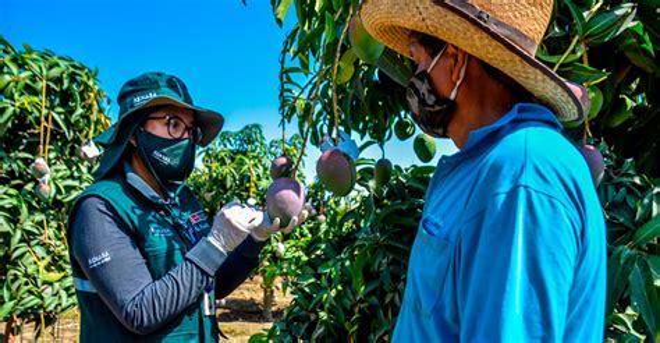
- How far does the camera sit from the black face mask at (432, 102)? (in centimeters) A rough figure will do. Write numbers in words.
- One hundred eighty-nine centimetres
- How far does the camera sit from the white latex glove at (275, 223)? (in centimeters) A rough figure will do. Write numbers in words.
- Two hundred sixty-nine centimetres
- How far does the camera sit from the mango fruit at (284, 200)? (in centimeters) A rough figure will do. Write numbers in words.
- Two hundred fifty-four centimetres
- How far does the camera sit from the long-sleeve gray shirt at (134, 273)? (in centimeters) A rough figure will do. Write numbers in words.
- Two hundred forty-six centimetres
- How far does the camera sit from the green wide-brim hat at (135, 113)? (in centimeters) A rough figure will do. Write numbers in words.
- Two hundred seventy-three centimetres
